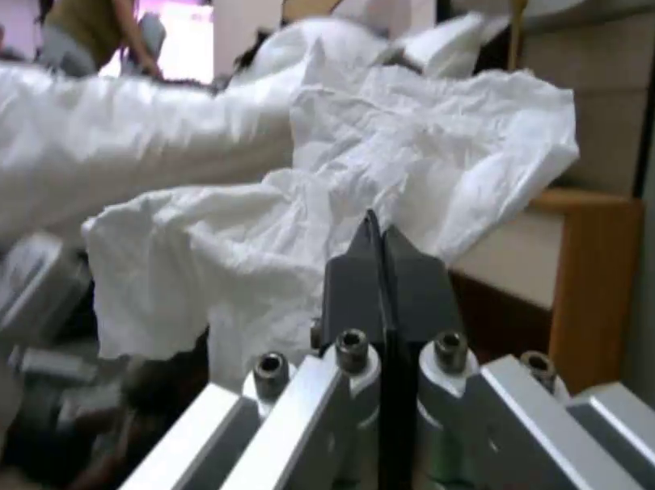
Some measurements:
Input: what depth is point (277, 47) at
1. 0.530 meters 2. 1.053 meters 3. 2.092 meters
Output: 2.
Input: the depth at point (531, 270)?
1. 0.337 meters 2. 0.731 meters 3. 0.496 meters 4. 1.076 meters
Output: 2.
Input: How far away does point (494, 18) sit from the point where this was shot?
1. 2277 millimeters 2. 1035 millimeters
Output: 2.
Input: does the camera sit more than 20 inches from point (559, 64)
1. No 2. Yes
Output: 2.
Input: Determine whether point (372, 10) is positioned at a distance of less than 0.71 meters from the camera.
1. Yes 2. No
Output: 2.
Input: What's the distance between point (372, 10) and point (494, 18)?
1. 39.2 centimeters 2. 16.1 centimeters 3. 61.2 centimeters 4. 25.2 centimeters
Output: 3.
